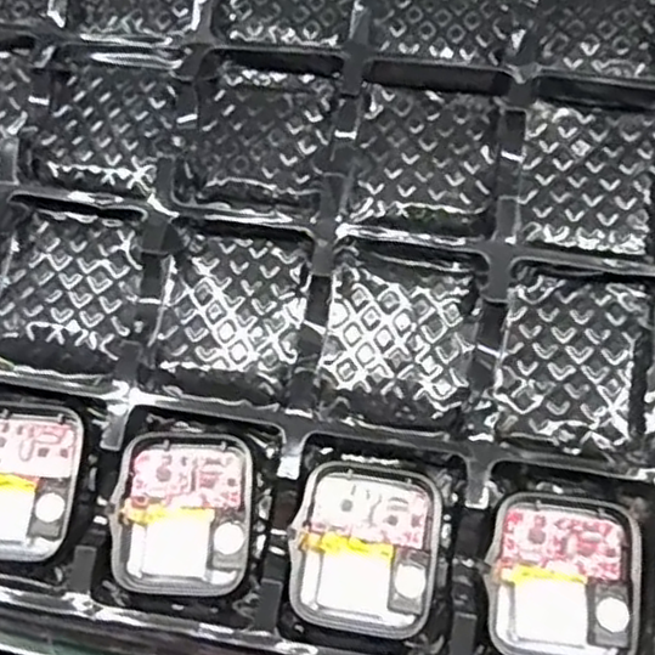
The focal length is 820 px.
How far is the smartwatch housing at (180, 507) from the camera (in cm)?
22.3
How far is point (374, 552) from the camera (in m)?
0.212
